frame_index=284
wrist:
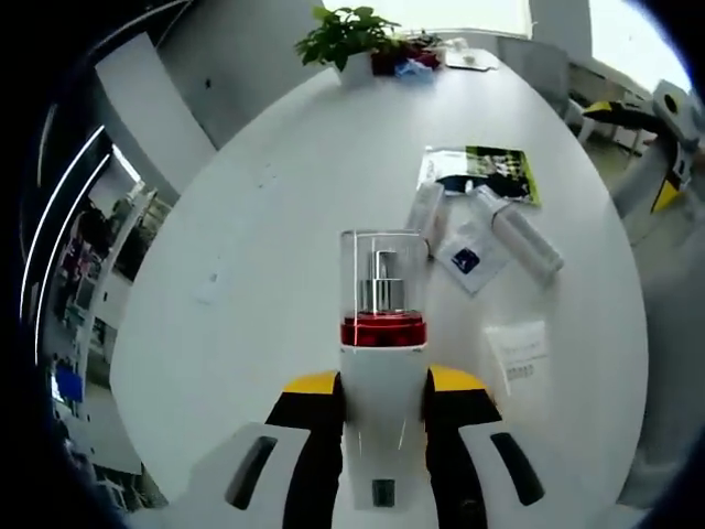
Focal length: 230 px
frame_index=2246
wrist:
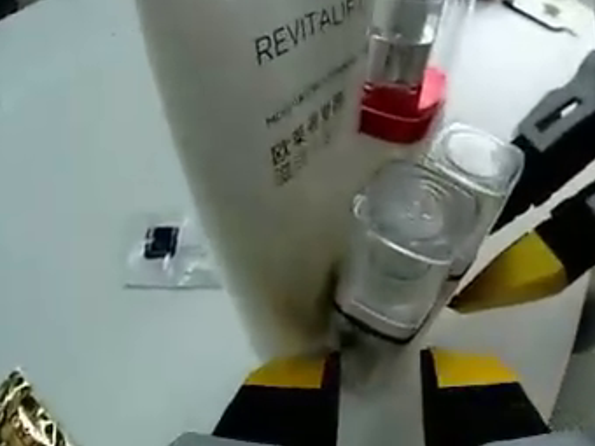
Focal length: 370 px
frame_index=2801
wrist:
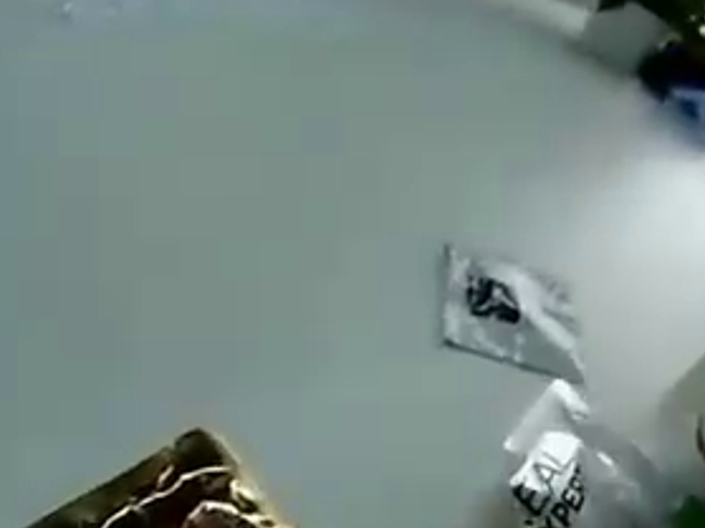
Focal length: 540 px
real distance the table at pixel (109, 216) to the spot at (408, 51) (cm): 32.5
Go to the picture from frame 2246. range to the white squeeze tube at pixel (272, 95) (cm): 5.4
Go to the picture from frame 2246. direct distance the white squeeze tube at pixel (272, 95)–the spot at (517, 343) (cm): 19.8
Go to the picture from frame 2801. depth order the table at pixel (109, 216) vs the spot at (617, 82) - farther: spot at (617, 82)
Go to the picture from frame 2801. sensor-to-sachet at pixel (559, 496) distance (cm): 13.2
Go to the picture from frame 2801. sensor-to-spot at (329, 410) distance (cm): 15.7
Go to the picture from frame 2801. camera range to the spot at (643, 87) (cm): 79.4
